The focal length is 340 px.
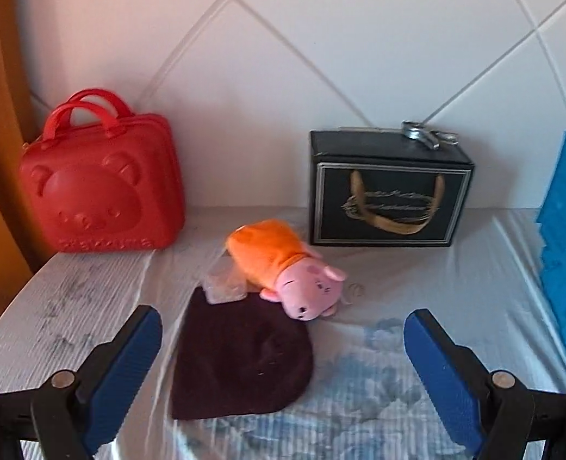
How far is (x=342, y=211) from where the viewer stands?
0.538 meters

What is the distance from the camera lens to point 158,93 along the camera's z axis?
21.17 inches

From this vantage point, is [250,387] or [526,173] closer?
[250,387]

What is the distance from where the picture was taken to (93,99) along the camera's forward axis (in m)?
0.490

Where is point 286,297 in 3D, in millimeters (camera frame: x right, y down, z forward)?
(4, 88, 432)

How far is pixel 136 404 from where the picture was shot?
35.2cm

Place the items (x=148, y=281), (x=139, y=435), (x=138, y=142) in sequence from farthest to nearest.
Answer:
(x=148, y=281)
(x=138, y=142)
(x=139, y=435)

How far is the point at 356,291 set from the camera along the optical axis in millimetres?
509

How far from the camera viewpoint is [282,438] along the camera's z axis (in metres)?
0.331

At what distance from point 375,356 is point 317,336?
0.281ft

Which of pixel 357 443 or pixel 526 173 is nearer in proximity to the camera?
pixel 357 443

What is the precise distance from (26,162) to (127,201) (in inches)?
7.93

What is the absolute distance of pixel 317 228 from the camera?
0.566 metres

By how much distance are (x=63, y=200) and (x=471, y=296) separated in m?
0.689

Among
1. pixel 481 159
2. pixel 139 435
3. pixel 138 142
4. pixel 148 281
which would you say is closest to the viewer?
pixel 139 435

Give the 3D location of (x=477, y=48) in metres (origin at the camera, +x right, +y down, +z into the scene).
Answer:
(0.356, -0.327, 0.469)

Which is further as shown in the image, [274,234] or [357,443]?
[274,234]

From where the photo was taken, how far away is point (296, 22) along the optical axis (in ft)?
1.530

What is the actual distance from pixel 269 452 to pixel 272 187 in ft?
1.574

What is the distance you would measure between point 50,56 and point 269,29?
433 millimetres

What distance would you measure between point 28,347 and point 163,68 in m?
0.527

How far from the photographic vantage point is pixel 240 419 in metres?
0.350

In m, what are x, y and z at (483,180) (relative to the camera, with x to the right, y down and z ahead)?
(0.440, -0.106, 0.636)
